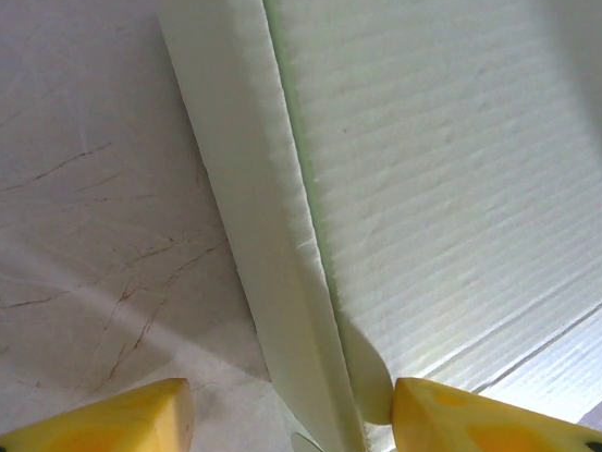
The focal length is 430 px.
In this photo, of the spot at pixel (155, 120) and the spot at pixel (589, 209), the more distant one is the spot at pixel (589, 209).
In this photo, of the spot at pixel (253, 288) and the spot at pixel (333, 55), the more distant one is the spot at pixel (253, 288).
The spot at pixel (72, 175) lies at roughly 0.088m from the camera.
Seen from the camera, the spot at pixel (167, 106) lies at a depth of 0.096m.
